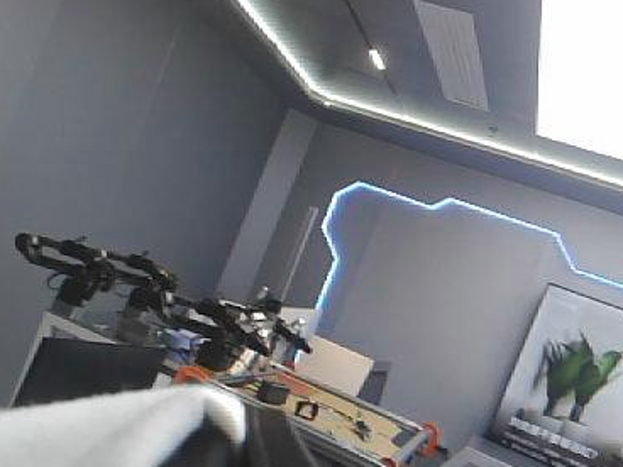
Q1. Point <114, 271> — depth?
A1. about 122.4 in

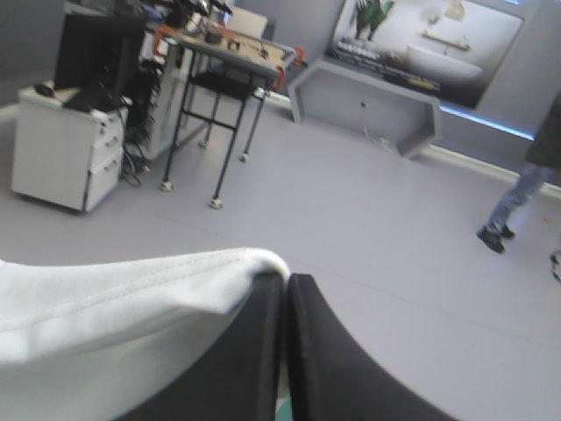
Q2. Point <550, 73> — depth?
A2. about 185.8 in

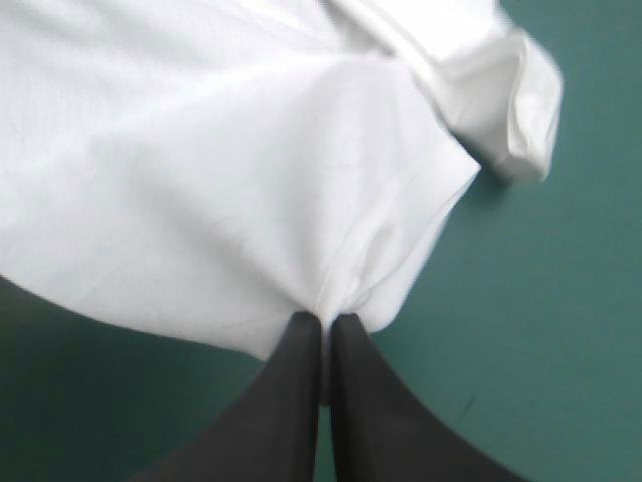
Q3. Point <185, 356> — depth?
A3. about 11.4 in

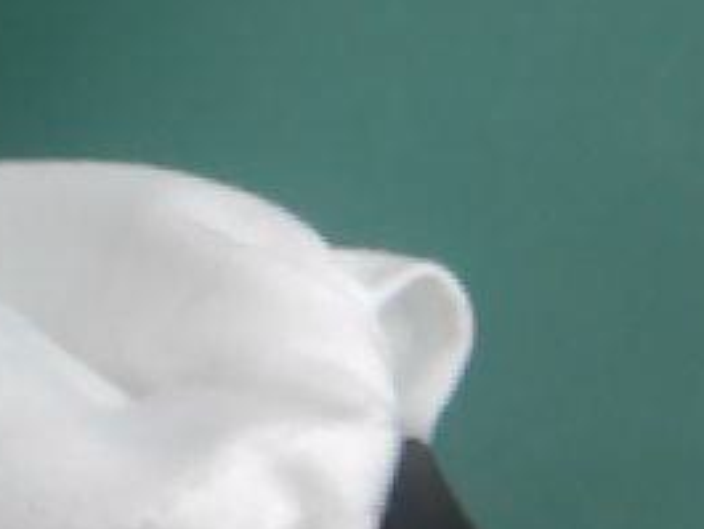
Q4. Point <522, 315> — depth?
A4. about 15.4 in

